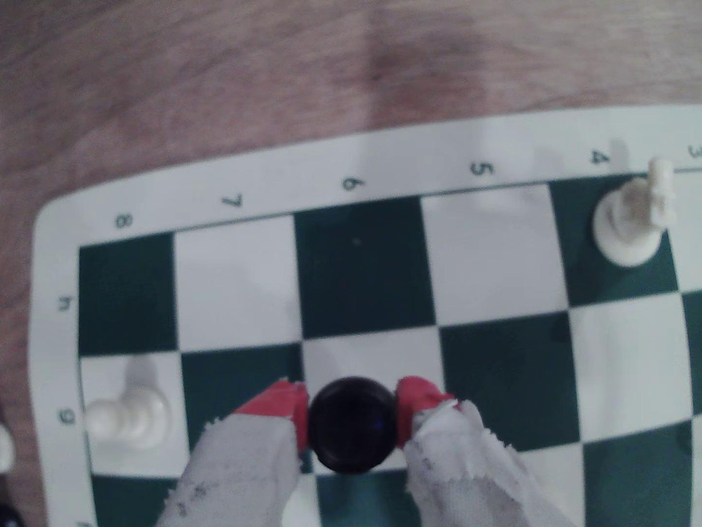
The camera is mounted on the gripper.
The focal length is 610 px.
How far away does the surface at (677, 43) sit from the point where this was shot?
About 6.7 inches.
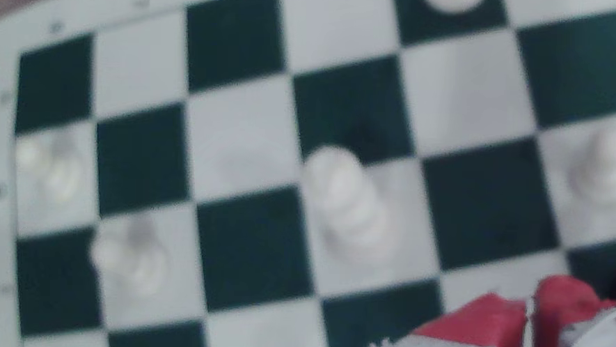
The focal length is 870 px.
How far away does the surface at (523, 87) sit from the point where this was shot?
About 10.4 inches.
